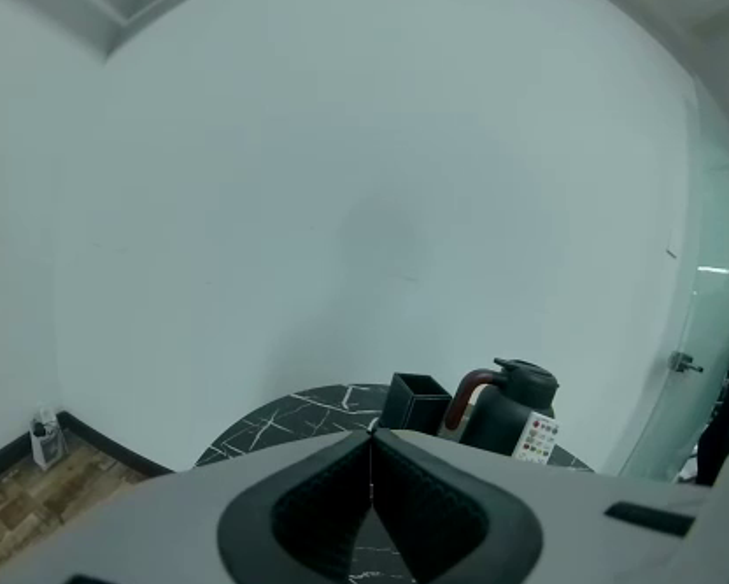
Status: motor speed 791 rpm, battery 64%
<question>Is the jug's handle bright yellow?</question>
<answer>No, it's reddish-brown.</answer>
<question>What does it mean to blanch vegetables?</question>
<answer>Boil briefly, then chill in ice water.</answer>
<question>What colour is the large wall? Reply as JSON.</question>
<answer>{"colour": "white"}</answer>
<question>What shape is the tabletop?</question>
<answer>The tabletop looks round.</answer>
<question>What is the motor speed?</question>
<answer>791 rpm</answer>
<question>The spot at [216, 148] or the black square box at [412, 402]: which one is farther away from the camera?</question>
<answer>The spot at [216, 148].</answer>
